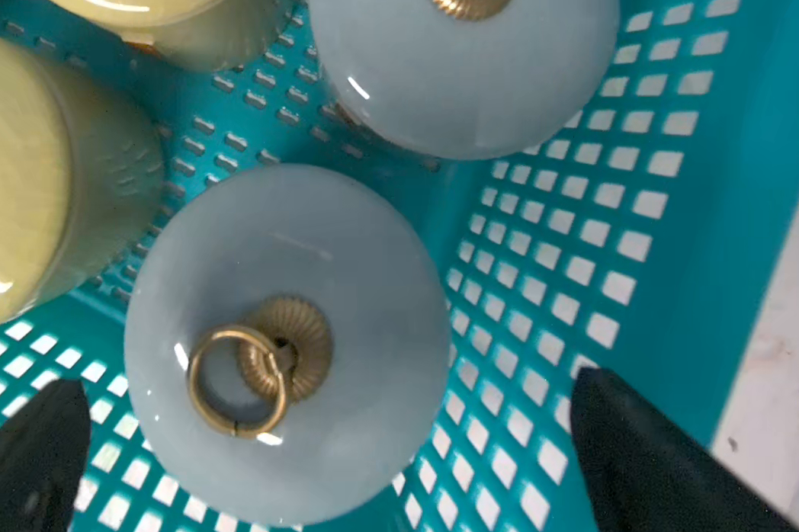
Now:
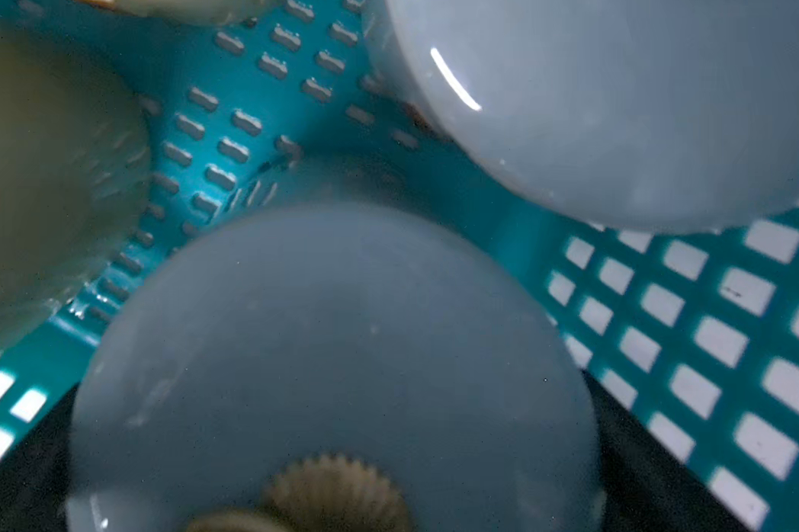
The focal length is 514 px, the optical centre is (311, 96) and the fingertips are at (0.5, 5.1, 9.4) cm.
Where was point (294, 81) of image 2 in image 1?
[271, 110]
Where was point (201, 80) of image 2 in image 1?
[202, 112]
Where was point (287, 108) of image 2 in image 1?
[266, 131]
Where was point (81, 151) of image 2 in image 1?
[111, 156]
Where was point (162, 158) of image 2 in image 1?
[173, 170]
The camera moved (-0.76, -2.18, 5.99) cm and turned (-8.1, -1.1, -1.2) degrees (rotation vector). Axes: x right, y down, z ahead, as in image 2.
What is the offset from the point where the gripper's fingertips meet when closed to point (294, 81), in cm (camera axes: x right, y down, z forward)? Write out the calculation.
Same point in image 1: (271, 110)
Lens distortion: small
Without the rotation = (271, 110) rotated by (8.1, 1.1, 1.2) degrees = (281, 36)
Shift in y = 36 − 81 = -45 px
Pixels from centre = 36 − 96 = -60 px
Depth = (focal length × move down − pixels from centre × move ahead) / shift = (514 × (-2.18) − (-60) × 5.99) / (-45) = (-1120.52 − (-359.4)) / (-45) = -761.12 / (-45) = 16.9 cm
Right of the camera = (x − centre x) × depth / focal length = (294 − 311) × 16.9 / 514 = -0.6 cm
Down from the camera = (y − centre y) × depth / focal length = (81 − 96) × 16.9 / 514 = -0.5 cm
Offset = (right, down, depth) − fingertips = (-0.6, -0.5, 16.9) − (0.5, 5.1, 9.4) = (-1.1, -5.6, 7.5) cm
Is that point where the fingertips would close? no
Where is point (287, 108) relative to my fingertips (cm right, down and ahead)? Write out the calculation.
Same point in image 1: (266, 131)
Lens distortion: small
Without the rotation = (266, 131) rotated by (8.1, 1.1, 1.2) degrees = (276, 57)
Shift in y = 57 − 108 = -51 px
Pixels from centre = 57 − 96 = -39 px
Depth = (focal length × move down − pixels from centre × move ahead) / shift = (514 × (-2.18) − (-39) × 5.99) / (-51) = (-1120.52 − (-233.61)) / (-51) = -886.91 / (-51) = 17.4 cm
Right of the camera = (x − centre x) × depth / focal length = (287 − 311) × 17.4 / 514 = -0.8 cm
Down from the camera = (y − centre y) × depth / focal length = (108 − 96) × 17.4 / 514 = 0.4 cm
Offset = (right, down, depth) − fingertips = (-0.8, 0.4, 17.4) − (0.5, 5.1, 9.4) = (-1.3, -4.7, 8.0) cm
Is that point where the fingertips would close? no
